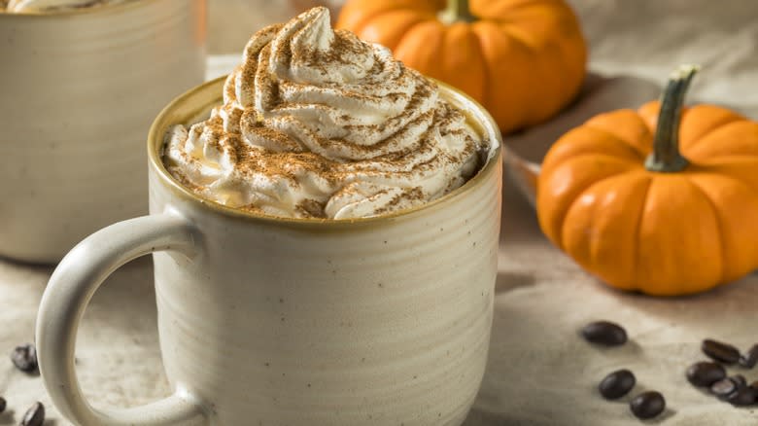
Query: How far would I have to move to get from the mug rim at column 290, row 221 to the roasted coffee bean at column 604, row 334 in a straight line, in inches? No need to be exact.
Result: About 6 in
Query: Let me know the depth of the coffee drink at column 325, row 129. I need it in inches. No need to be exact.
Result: About 16 in
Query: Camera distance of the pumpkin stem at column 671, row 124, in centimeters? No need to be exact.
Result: About 52 cm
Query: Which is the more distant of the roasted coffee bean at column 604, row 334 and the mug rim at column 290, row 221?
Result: The roasted coffee bean
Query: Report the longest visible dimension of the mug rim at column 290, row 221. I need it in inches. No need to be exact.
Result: About 3 in
